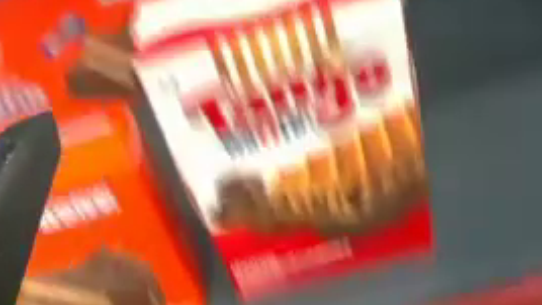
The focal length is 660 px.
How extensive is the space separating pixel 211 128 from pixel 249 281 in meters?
0.082

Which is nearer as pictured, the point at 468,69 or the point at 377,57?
the point at 377,57

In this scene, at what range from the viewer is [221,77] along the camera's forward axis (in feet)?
0.736

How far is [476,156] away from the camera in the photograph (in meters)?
0.335

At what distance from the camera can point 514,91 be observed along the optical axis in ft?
1.224

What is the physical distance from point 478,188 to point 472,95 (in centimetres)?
7.9

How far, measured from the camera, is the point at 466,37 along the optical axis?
1.410 ft

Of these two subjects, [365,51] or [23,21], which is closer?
[365,51]

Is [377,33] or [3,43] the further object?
[3,43]

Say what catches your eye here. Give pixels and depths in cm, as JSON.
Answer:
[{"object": "red-and-white cardboard wafer box", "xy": [294, 112], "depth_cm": 23.8}]

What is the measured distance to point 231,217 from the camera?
264 mm

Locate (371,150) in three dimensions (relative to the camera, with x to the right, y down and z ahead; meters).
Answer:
(0.038, 0.000, 0.255)

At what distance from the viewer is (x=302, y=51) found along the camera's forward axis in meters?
0.224

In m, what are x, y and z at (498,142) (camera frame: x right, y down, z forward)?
(0.115, -0.005, 0.340)

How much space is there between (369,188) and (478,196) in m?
0.075

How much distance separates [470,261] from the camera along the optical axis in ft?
0.931

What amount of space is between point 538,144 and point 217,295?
6.88 inches

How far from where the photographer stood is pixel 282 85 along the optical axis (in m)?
0.230
